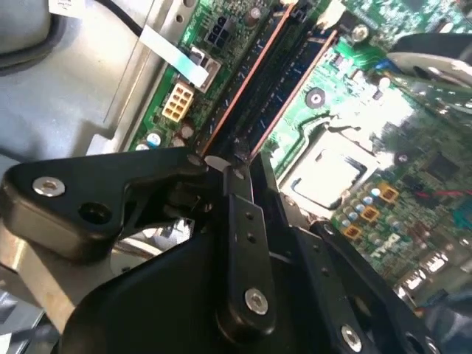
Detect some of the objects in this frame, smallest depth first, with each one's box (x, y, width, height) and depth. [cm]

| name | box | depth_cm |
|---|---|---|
| black cable | [0, 15, 66, 61] | 15.5 |
| red wire | [415, 190, 57, 8] | 20.7 |
| green computer motherboard | [131, 0, 341, 300] | 21.6 |

